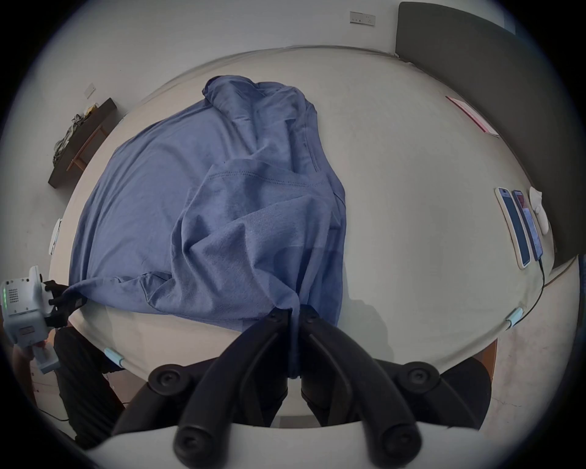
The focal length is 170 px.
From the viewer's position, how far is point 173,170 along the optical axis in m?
0.238

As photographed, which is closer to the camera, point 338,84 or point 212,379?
point 212,379

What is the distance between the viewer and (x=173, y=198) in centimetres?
22.2

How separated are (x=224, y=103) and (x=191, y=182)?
170mm

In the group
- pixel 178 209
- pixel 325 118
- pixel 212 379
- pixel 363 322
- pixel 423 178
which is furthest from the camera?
pixel 325 118

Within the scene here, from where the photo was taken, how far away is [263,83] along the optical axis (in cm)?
28.6

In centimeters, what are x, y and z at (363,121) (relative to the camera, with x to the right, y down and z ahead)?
(11.6, -18.6, 23.0)

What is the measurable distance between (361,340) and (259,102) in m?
0.392

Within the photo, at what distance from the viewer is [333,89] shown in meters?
0.288

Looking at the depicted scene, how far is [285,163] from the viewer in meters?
0.198

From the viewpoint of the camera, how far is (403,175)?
0.184m

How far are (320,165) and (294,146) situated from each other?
48 mm

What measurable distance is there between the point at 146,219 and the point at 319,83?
46.3 cm

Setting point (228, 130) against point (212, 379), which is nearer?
point (212, 379)

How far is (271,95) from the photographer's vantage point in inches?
10.40

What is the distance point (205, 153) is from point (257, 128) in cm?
9.1

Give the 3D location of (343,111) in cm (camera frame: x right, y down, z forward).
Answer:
(8.8, -21.3, 24.4)

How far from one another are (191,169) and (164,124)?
0.237 meters

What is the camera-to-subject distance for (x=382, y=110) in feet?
0.807

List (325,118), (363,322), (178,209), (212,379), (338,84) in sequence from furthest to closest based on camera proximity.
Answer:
1. (338,84)
2. (325,118)
3. (178,209)
4. (363,322)
5. (212,379)

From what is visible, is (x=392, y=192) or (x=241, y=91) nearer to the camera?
(x=392, y=192)

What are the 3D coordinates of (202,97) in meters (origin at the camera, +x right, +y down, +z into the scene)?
(-0.263, -0.401, 0.356)

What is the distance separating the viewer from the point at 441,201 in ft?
0.551
